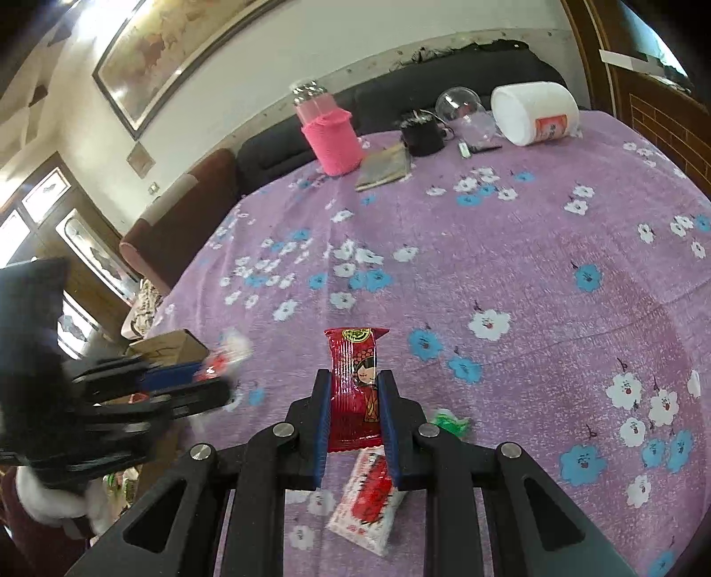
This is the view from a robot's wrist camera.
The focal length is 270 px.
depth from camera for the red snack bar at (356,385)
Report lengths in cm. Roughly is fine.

I'd say 11 centimetres.

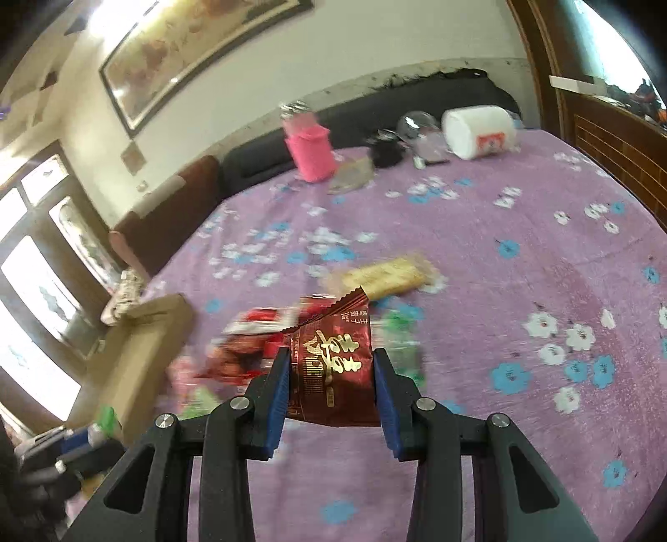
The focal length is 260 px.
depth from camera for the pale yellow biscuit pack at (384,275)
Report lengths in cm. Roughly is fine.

I'd say 21 centimetres.

